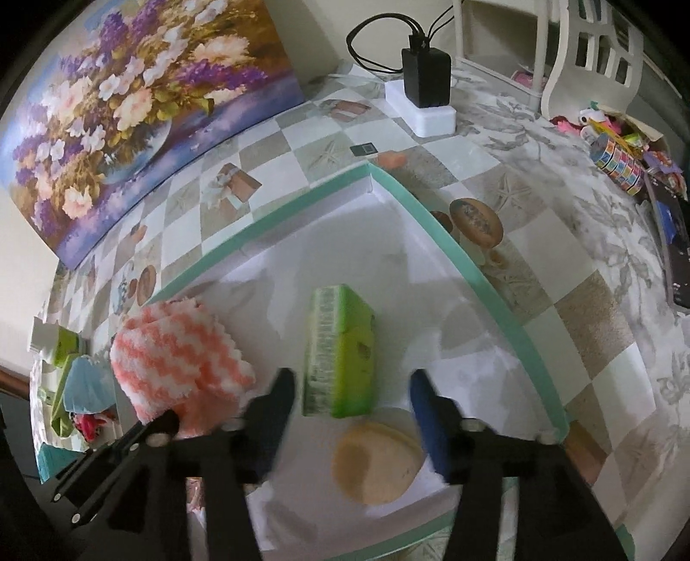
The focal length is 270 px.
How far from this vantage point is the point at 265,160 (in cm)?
26.0

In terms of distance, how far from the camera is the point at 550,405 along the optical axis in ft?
0.364

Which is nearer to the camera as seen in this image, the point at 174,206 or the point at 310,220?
the point at 310,220

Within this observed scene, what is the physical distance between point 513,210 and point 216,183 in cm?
31.8

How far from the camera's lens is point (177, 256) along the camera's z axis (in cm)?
23.6

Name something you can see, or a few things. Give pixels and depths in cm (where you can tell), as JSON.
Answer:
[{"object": "round tan sponge puff", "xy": [377, 462], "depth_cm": 12.5}, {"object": "black charger", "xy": [425, 76]}, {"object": "white power strip", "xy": [427, 115], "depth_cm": 21.4}, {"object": "green packet", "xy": [341, 345], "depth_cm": 11.3}]

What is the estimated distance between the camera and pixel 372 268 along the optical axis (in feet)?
0.598

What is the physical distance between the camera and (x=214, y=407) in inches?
6.12

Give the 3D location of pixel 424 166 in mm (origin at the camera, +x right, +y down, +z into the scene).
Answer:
(71, -130, 219)

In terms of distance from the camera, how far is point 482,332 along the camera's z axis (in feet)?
0.495

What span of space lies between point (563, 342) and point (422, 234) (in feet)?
0.426

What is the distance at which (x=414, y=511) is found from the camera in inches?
4.74

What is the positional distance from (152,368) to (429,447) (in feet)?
0.505

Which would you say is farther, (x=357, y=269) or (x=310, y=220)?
(x=310, y=220)

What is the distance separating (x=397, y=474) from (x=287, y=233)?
188 mm

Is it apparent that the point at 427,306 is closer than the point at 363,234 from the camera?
Yes

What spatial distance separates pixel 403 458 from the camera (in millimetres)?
123

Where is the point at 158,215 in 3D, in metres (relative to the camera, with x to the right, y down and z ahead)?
(-0.260, -0.120, 0.278)
